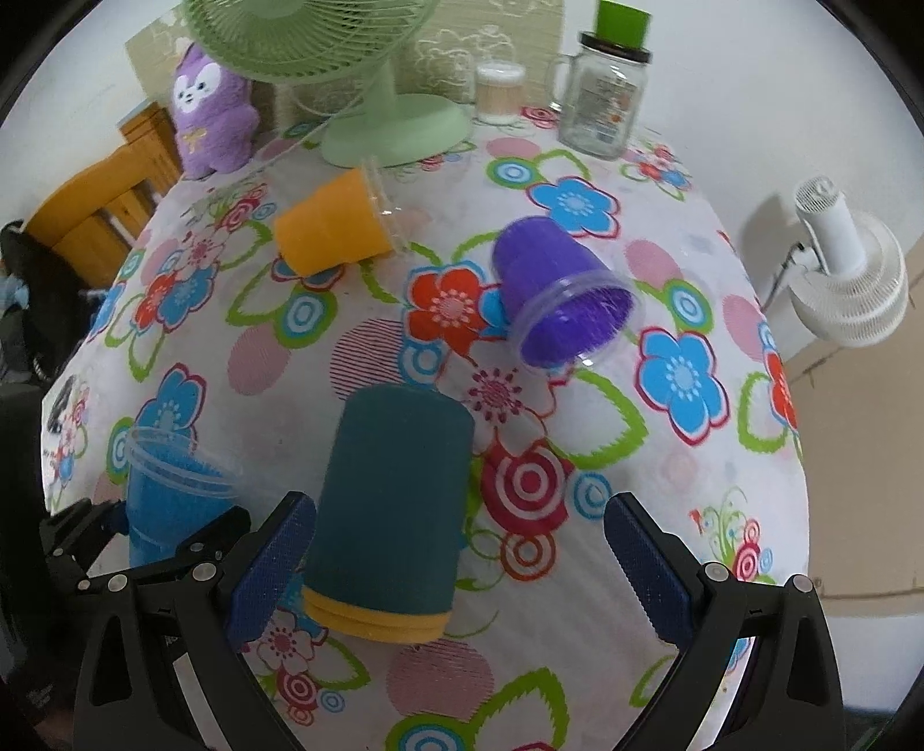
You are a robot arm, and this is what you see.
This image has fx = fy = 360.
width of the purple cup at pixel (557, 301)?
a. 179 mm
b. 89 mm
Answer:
b
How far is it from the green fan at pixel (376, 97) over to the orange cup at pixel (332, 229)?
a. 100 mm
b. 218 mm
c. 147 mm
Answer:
b
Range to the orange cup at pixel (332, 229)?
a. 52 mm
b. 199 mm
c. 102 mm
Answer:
b
